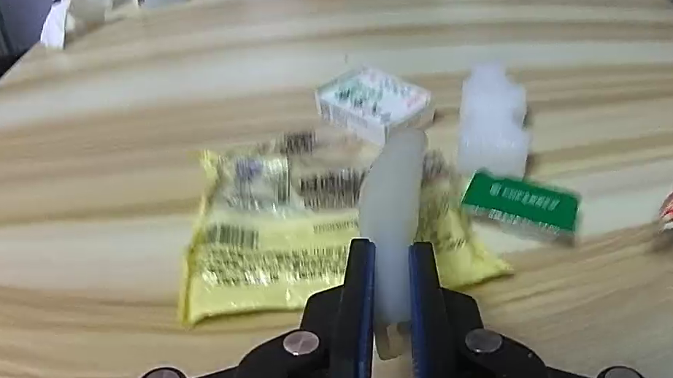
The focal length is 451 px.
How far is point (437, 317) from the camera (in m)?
0.088
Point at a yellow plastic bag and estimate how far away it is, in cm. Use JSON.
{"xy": [260, 232], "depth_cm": 18.4}
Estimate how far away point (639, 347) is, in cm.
13.6
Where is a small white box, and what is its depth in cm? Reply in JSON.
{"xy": [374, 104], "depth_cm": 24.0}
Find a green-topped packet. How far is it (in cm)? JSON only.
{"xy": [522, 206], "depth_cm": 17.7}
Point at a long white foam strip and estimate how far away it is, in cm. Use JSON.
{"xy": [395, 189], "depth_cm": 14.7}
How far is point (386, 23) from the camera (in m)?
0.377
